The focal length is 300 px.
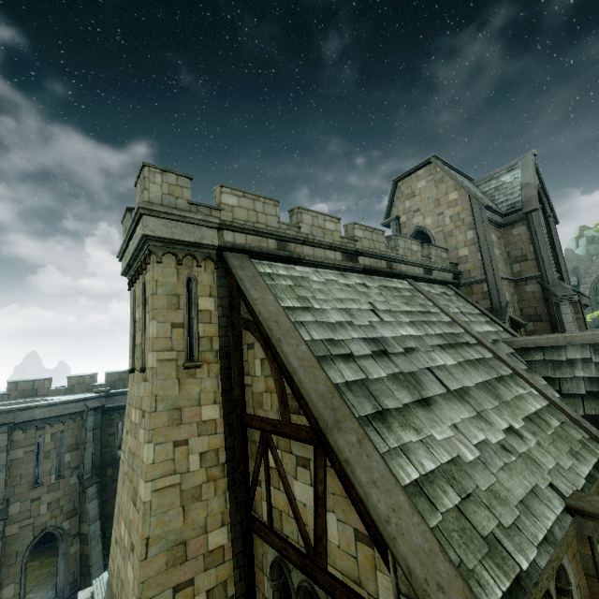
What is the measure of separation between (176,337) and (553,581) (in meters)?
9.16

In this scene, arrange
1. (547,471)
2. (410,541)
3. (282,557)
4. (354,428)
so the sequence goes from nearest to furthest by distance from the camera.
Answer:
(410,541) < (354,428) < (282,557) < (547,471)

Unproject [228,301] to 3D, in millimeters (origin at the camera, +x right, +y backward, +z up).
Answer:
(-2055, -8711, -68)

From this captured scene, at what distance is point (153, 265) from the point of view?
7.88 metres

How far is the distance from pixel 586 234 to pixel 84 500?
81.9m

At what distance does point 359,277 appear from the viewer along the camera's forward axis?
12.5m

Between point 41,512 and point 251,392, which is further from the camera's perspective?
point 41,512

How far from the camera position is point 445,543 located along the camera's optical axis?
14.9 feet

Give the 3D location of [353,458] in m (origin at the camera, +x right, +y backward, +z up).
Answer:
(0.88, -4.92, -2.60)

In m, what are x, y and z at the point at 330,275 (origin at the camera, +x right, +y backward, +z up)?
(1.18, -11.30, 0.90)

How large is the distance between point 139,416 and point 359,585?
20.6 ft

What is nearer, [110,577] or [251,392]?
[251,392]

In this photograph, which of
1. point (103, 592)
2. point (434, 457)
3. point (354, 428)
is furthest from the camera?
point (103, 592)

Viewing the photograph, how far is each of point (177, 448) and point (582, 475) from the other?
10.0 m

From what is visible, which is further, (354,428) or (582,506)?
(582,506)

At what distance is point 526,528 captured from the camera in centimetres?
541

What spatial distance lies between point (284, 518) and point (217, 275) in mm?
6308

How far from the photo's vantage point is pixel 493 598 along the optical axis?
4.18m

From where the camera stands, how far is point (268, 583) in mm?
6828

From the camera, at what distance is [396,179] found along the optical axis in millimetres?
21609

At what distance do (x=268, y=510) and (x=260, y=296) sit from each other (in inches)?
199

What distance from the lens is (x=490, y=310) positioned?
16516mm

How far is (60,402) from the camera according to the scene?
1702 cm
